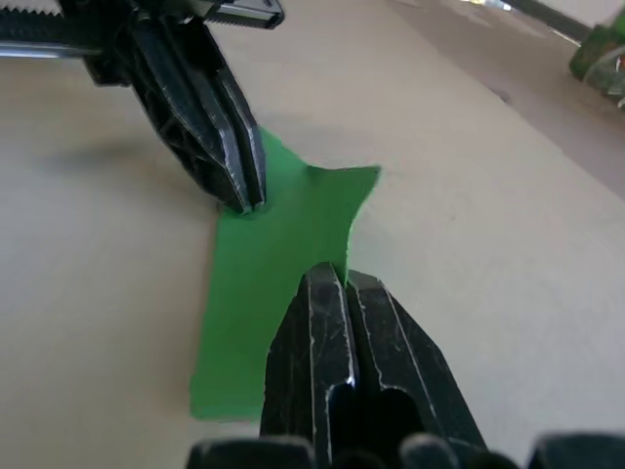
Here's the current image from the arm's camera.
Is the distance from the camera to the point at (13, 213) greater than the distance to the point at (144, 405)? Answer yes or no. Yes.
In three-dimensional space, how far apart are the point at (13, 213) and the point at (208, 320) (inches)? Just the number. 2.6
Checking: how far is the point at (100, 159) from my camera right now (inches)? Just the number. 5.5
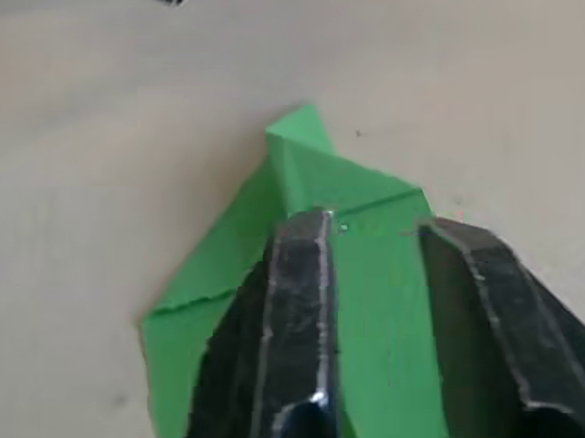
Is the distance from the camera to the point at (191, 299) greater than the distance to the point at (471, 110)? Answer yes or no. No.
In three-dimensional space, how far apart are the point at (299, 348) and the point at (191, 299) (inches)? Just the number. 4.5
Checking: how far is the point at (207, 205) from my camera right now (inches)? Just the number. 7.6
